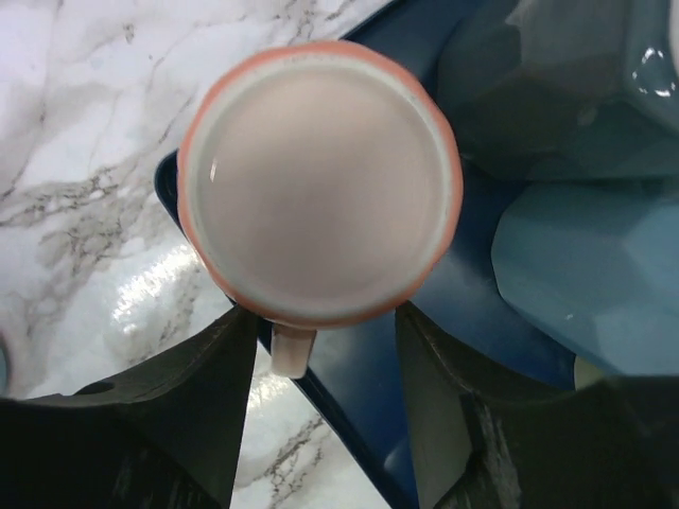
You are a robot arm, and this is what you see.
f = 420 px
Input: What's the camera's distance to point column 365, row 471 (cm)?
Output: 22.9 centimeters
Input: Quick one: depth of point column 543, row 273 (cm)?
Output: 16.7 centimeters
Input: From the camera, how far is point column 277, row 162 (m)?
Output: 0.109 meters
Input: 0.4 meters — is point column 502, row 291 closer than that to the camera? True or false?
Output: true
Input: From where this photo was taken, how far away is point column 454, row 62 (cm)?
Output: 16.9 centimeters
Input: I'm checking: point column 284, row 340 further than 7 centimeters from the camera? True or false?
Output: true
